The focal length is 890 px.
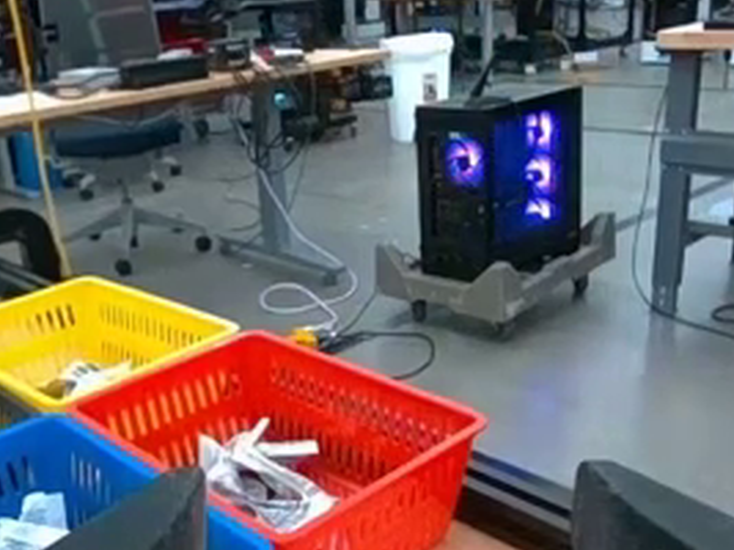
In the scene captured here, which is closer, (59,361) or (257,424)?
(257,424)

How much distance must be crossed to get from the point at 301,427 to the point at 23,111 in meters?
2.341

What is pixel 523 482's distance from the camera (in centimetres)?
38.2

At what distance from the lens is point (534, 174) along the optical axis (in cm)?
295.2

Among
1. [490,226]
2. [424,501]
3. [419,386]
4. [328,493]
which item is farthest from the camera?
[490,226]

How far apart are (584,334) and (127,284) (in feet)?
6.083

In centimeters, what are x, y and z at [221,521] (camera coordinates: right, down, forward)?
(-5.0, 8.5, 29.7)

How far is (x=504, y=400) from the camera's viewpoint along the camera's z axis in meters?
2.432

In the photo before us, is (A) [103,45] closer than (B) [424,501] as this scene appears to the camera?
No

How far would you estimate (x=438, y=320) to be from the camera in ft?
9.807

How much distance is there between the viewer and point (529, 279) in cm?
288.1

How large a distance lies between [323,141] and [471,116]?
2.952 metres

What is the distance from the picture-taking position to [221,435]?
1.477 feet

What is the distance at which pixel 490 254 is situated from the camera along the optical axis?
111.01 inches

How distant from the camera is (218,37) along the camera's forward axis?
3614mm

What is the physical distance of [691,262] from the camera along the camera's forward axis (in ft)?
10.859

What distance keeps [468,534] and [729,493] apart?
1.759 m

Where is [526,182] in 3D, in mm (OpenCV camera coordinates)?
(503, -289, 2929)

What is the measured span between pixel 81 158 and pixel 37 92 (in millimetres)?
681

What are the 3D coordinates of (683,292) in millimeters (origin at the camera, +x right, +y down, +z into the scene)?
(1043, 66, 3039)

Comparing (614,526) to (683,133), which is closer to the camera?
(614,526)

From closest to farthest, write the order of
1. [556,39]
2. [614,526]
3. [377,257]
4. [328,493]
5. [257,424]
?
1. [614,526]
2. [328,493]
3. [257,424]
4. [377,257]
5. [556,39]

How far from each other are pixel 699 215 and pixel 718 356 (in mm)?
678
